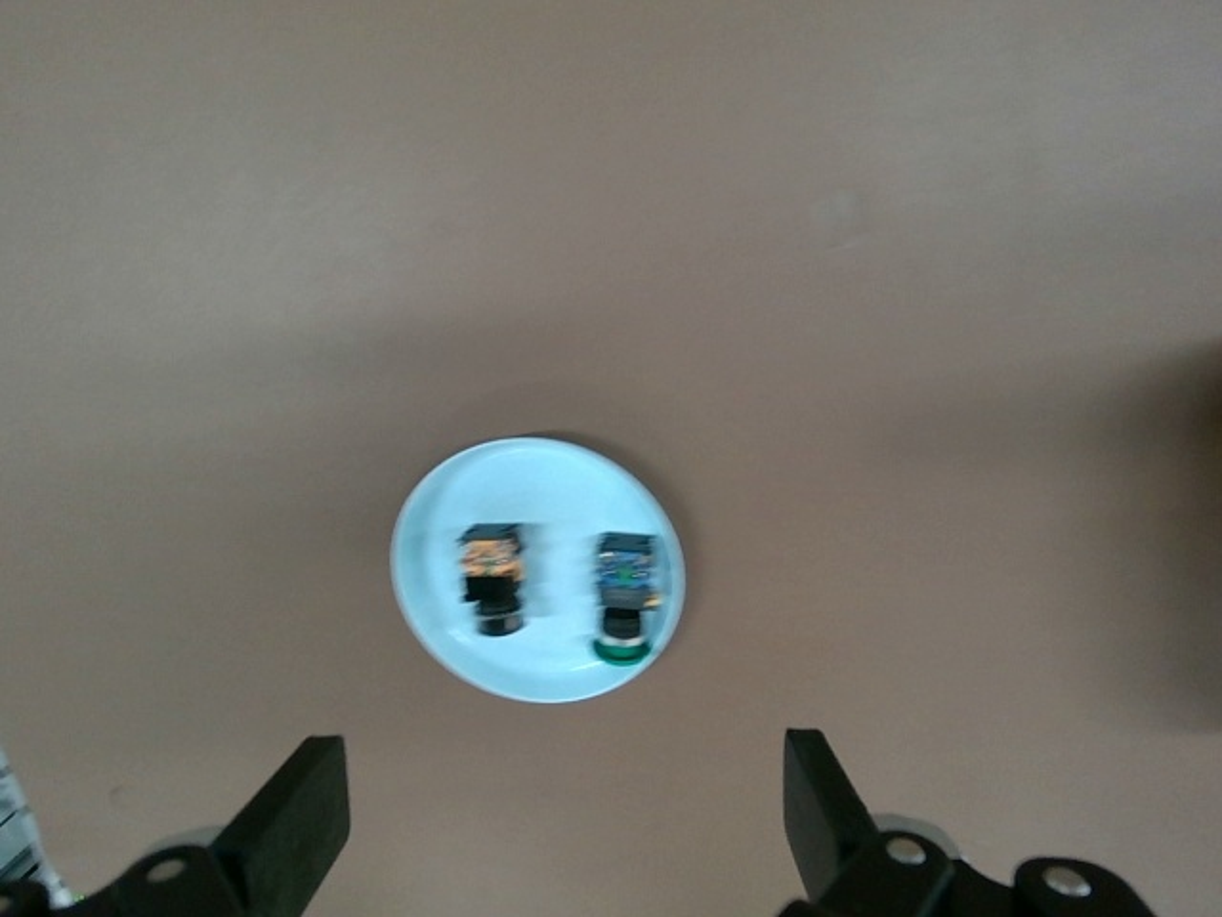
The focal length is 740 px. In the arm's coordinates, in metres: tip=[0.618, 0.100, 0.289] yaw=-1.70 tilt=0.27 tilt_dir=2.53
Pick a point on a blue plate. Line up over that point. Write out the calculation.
Blue plate: at (569, 495)
Spot straight below the gripper: (663, 410)
Gap right in the image ≈ -0.057 m
Gap up in the image ≈ -0.056 m
Image right, in the arm's axes = (cos(yaw), sin(yaw)) = (cos(-1.70), sin(-1.70)) = (-0.129, -0.992)
Image up, in the arm's axes = (-sin(yaw), cos(yaw)) = (0.992, -0.129)
Move = gap right × image right + gap up × image up = -0.057 × (-0.129, -0.992) + (-0.056) × (0.992, -0.129) = (-0.048, 0.064) m
Goal = tip + move = (0.618, 0.100) + (-0.048, 0.064) = (0.570, 0.164) m
Distance to move = √((-0.048)² + 0.064²) = 0.080 m
Lined up before moving (within 0.02 m)? 0.080 ≥ 0.02, so no
